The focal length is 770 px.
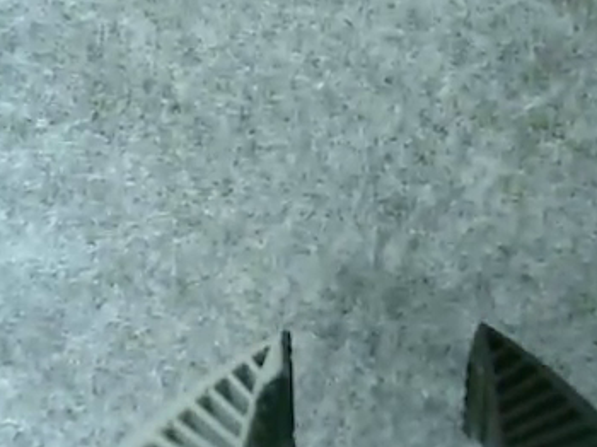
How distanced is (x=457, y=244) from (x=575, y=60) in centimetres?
4.7

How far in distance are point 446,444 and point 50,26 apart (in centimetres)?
12.2

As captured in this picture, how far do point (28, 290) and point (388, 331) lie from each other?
7.6cm

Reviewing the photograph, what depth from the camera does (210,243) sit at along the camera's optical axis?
0.538 ft

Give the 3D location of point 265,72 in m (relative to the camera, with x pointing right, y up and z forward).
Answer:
(-0.007, 0.032, 0.166)

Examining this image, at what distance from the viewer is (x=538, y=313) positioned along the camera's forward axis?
6.22 inches

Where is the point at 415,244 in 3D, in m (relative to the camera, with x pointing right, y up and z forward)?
(0.025, -0.005, 0.161)

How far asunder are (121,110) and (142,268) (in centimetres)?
3.4

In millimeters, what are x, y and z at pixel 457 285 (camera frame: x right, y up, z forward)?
(33, -13, 160)

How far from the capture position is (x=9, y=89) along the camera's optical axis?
6.72 inches

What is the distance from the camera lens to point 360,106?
0.537 ft

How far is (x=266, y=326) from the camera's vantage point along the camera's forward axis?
161 mm

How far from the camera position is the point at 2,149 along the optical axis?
0.170m

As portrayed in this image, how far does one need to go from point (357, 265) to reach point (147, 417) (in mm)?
53

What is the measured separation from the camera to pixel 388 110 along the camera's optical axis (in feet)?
0.536

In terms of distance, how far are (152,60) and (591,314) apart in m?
0.108

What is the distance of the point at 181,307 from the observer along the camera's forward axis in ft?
0.535

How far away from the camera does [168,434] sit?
0.102 meters
